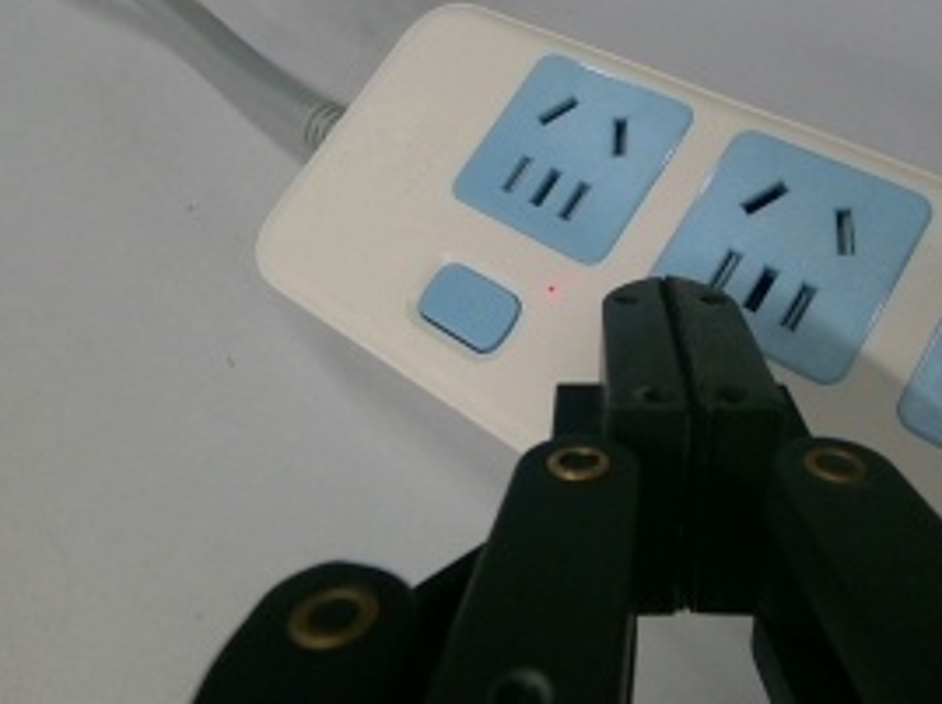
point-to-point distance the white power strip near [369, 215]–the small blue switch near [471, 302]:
28 millimetres
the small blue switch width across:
12 millimetres
